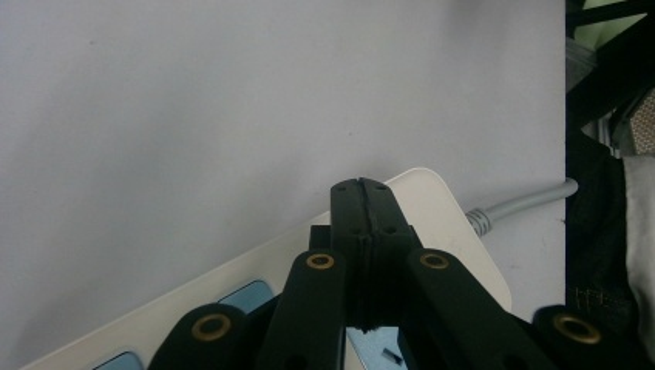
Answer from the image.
For this image, is point column 374, row 281 less than 15 centimetres away from the camera? Answer yes or no.
Answer:
yes
Estimate how far from the lens point column 167, row 74 is. Answer in cm.
Answer:
15.8
How far from the camera would you say point column 359, row 145 is (cm)?
Answer:
17.0
What is the depth value of point column 150, row 199 (cm)?
Answer:
14.0
Quick one: depth of point column 559, row 227 (cm)?
Answer:
18.3
How far does point column 374, row 281 sit from point column 359, row 145 (cm)?
Answer:
10.0
What distance is point column 410, row 91 from the camera at (cm)?
Answer:
18.8
In the actual world, point column 559, row 227 is how far from point column 150, row 199 (cm)?
Answer:
20.8
